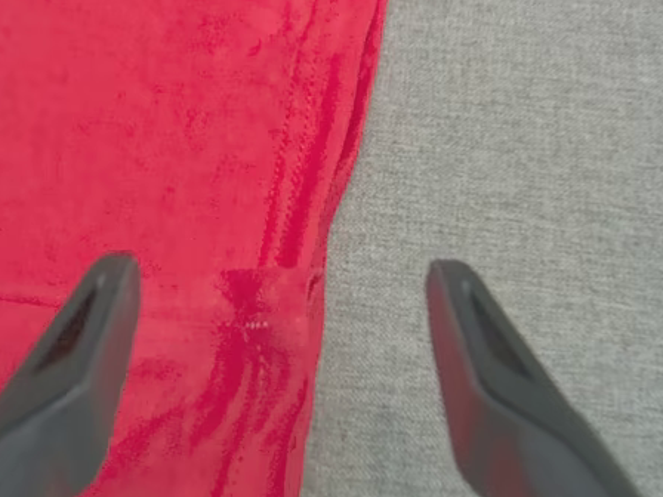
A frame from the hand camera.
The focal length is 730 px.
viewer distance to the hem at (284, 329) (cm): 17.1
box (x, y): no box in this image
